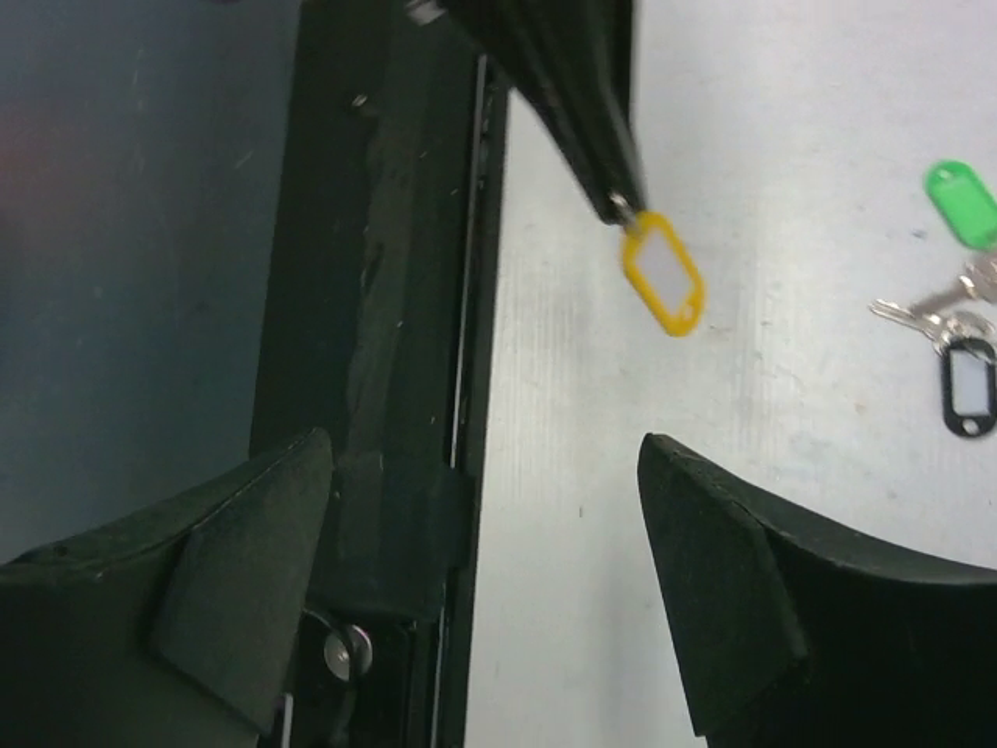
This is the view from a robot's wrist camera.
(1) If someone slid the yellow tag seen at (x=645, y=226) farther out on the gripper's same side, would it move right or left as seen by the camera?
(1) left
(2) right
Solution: 2
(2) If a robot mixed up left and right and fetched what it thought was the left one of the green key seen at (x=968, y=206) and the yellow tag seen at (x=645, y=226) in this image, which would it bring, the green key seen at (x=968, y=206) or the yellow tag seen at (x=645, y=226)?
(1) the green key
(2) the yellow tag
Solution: 1
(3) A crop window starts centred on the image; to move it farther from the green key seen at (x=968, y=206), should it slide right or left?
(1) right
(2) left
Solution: 2
